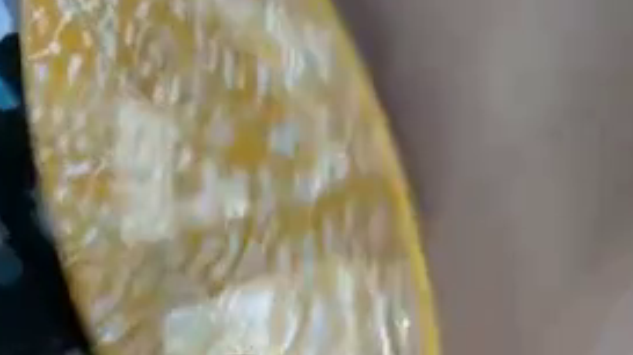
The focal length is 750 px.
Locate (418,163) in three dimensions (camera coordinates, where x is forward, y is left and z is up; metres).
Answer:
(0.171, -0.023, 0.003)

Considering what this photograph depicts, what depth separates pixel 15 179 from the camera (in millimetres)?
457

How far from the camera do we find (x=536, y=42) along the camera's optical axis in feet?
0.453

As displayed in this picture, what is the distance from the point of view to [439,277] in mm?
175

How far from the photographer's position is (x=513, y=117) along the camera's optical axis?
14.6 centimetres

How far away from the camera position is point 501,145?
15.0cm

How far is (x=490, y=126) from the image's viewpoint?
152 mm

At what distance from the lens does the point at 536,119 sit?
0.142 metres

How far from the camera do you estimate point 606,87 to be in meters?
0.128

